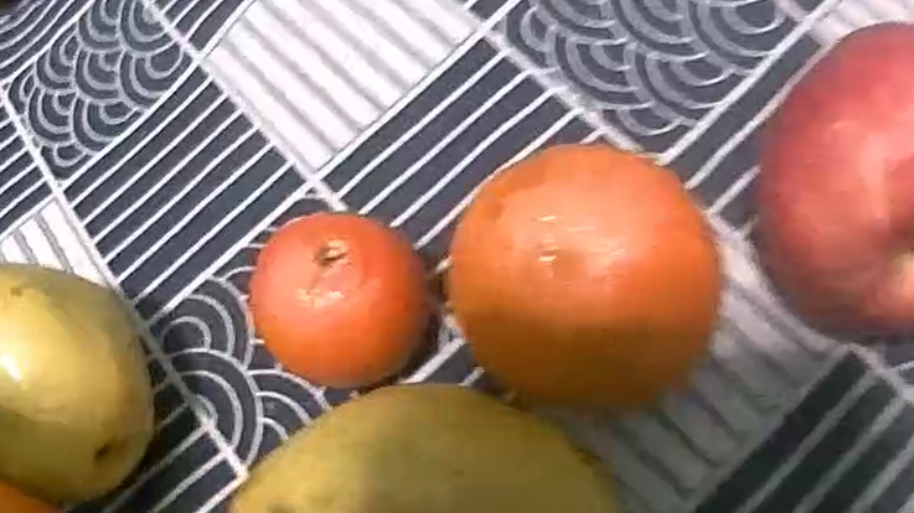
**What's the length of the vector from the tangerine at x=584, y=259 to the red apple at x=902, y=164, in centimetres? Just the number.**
6.8

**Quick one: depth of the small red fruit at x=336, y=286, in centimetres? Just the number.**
17.5

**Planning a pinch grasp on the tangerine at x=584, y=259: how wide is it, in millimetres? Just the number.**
60

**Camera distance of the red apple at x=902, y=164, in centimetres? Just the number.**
13.4

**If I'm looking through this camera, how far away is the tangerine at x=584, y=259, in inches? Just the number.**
6.1

